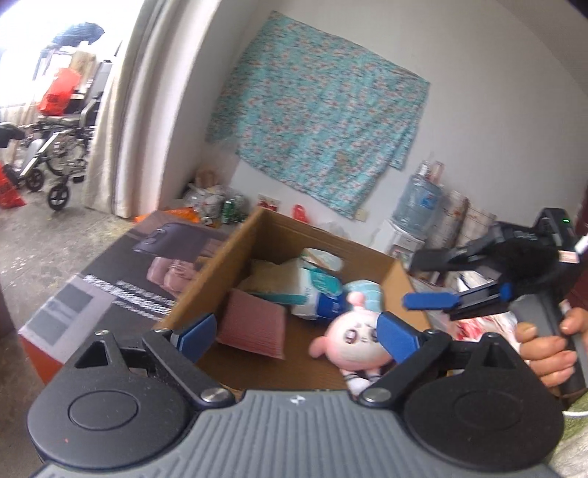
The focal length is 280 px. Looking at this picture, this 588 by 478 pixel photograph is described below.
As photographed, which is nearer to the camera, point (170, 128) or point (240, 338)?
point (240, 338)

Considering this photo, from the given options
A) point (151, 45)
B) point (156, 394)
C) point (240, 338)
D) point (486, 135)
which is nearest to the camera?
point (156, 394)

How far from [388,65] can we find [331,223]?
1311 millimetres

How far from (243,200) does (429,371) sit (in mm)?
2073

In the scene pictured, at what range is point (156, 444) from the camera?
41mm

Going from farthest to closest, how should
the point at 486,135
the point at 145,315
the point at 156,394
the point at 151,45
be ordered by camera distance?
the point at 486,135
the point at 151,45
the point at 145,315
the point at 156,394

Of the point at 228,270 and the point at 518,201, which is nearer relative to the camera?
the point at 228,270

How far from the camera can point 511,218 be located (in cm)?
201.3

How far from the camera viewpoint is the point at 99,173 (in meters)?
1.29

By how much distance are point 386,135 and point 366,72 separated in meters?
0.50

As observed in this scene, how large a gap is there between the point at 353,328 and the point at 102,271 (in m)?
0.46

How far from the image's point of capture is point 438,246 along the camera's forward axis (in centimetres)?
200.0

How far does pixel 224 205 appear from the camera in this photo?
6.143 ft

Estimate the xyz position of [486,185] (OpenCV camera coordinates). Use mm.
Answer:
(1578, -571, 1916)

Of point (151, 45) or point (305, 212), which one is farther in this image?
point (305, 212)

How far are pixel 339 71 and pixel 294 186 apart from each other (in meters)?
0.93

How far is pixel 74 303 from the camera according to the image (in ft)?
1.12

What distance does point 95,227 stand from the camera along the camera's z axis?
1233 mm

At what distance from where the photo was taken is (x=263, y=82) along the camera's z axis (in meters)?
1.69

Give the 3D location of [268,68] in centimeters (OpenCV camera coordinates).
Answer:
(-22.1, -131.3, 165.0)

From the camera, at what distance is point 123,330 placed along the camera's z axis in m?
0.35

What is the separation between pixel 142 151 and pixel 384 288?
1.49 meters

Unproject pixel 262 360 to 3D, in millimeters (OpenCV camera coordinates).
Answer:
(-49, 139, 339)
